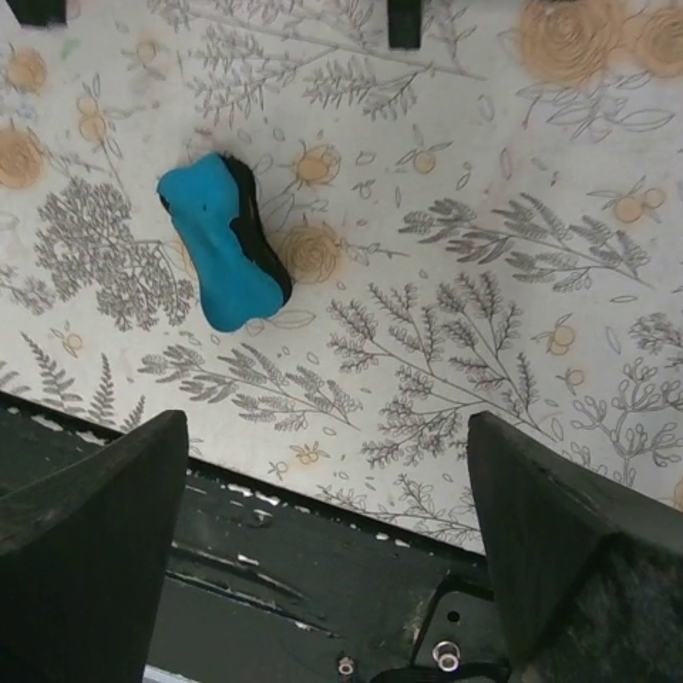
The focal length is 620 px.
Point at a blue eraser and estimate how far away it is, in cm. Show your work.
Pixel: (208, 188)
Edges: (197, 160), (257, 317)
Apparent size = √((257 - 197)² + (317 - 160)²) = 168 px
Real size ≈ 7.0 cm
Depth = focal length · real size / apparent size = 620 · 7.0 / 168 = 25.8 cm
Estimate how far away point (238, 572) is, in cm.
31.9
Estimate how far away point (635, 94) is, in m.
0.25
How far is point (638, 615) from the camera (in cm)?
6.7
